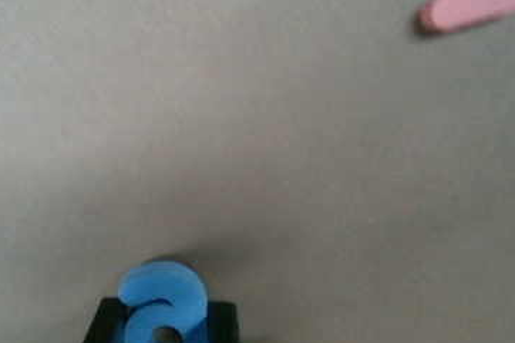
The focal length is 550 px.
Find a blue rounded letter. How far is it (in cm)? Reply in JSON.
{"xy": [162, 319], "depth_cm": 14.9}
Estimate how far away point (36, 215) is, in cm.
15.7
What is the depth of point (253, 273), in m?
0.157
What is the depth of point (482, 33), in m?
0.141
